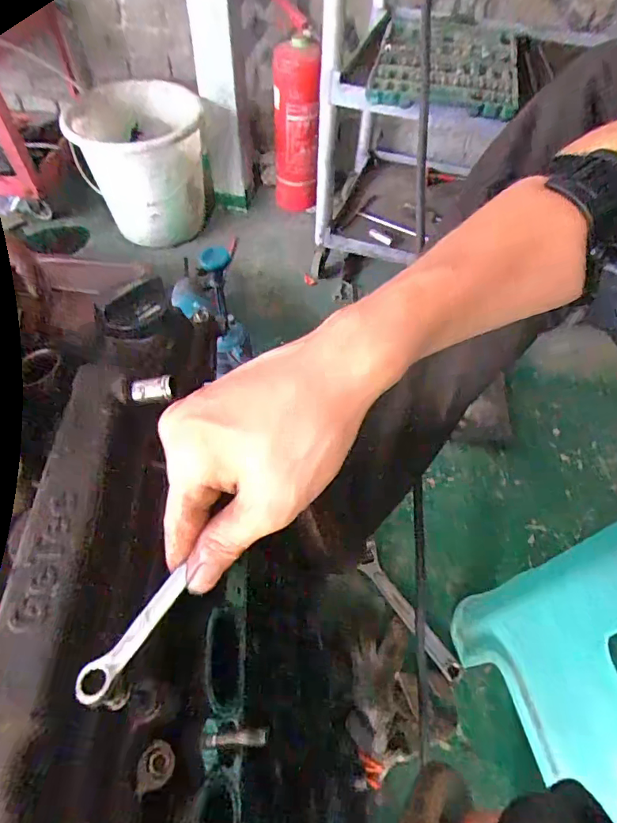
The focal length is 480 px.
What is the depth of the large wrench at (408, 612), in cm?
80.9
